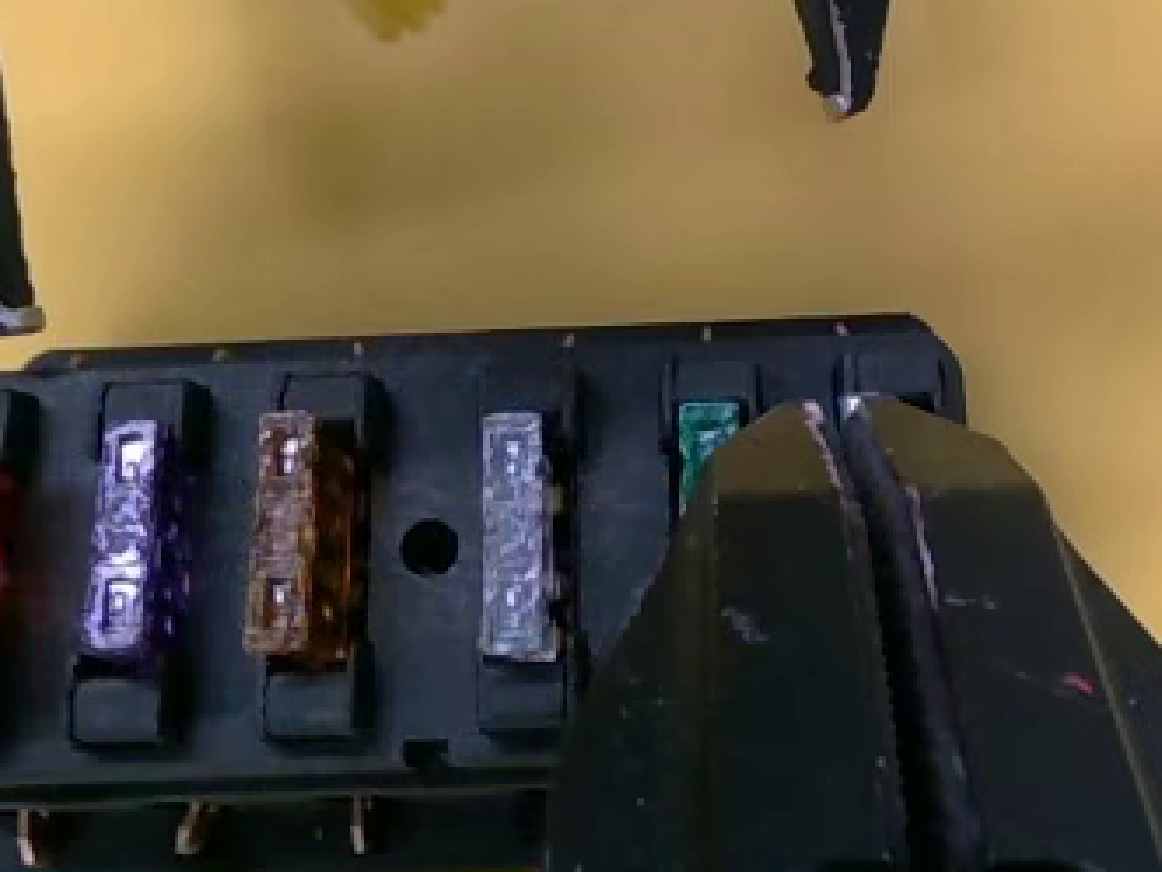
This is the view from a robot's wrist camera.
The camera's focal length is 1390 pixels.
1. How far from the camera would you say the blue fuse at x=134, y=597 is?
Depth: 10.5 centimeters.
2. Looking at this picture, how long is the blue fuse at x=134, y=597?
Around 1.9 centimeters, longest side.
